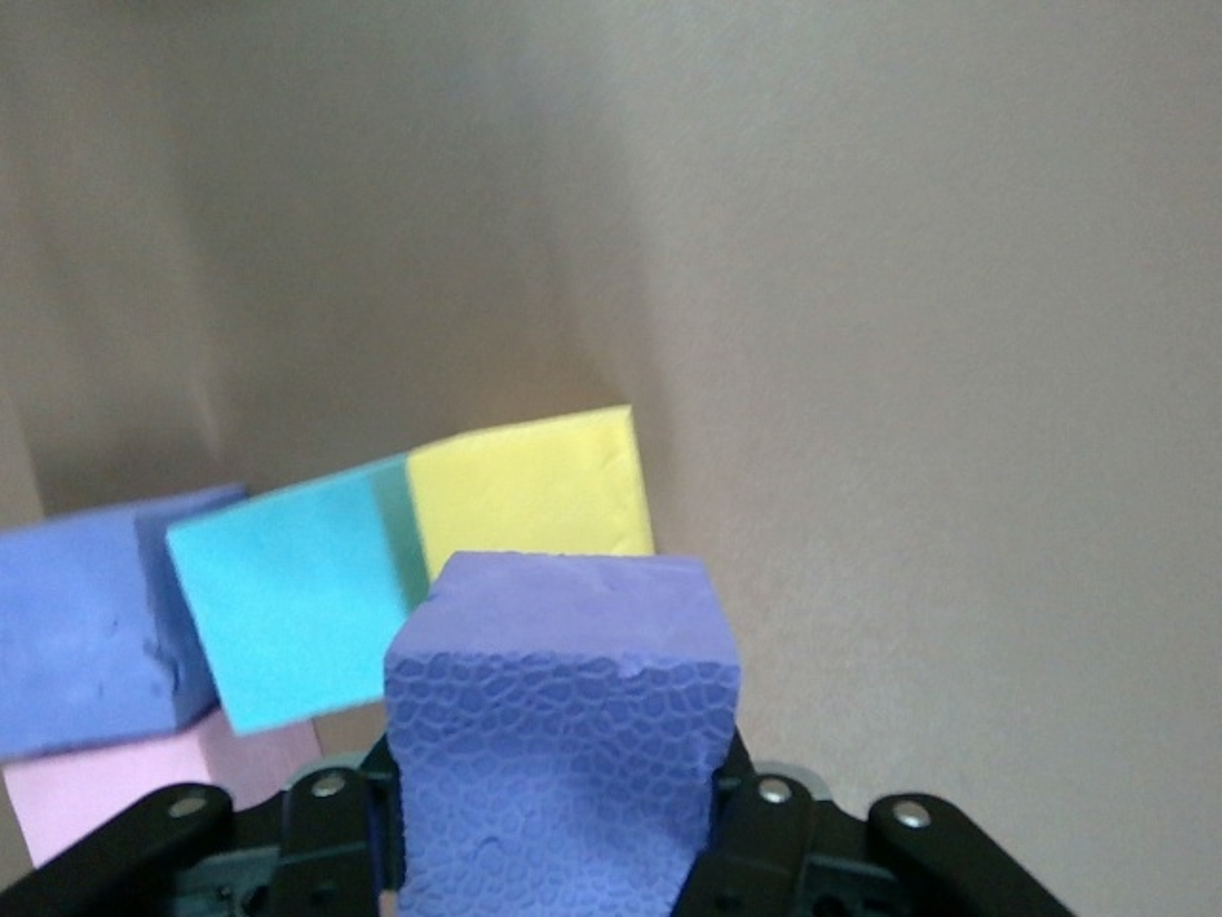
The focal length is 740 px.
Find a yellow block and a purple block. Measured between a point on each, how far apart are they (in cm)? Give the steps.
Yellow block: pixel (554, 486), depth ≈ 19.4 cm
Purple block: pixel (562, 688), depth ≈ 12.0 cm
Difference in the image plane ≈ 3.2 cm
Depth difference = 19.4 − 12.0 = 7.4 cm
Straight-line distance = √(difference in the image plane² + depth difference²) = √(3.2² + 7.4²) = 8.1 cm
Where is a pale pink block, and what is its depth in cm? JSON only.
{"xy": [65, 793], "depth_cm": 20.5}
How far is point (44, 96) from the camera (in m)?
0.241
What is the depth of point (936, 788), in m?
0.259
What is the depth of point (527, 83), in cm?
23.6
